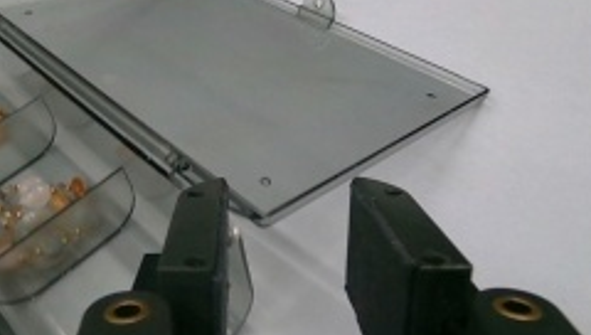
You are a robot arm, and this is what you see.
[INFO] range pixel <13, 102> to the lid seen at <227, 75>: 4.0 in
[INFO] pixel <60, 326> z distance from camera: 6.5 in
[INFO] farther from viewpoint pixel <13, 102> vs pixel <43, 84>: pixel <13, 102>
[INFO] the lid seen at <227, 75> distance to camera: 9.6 in
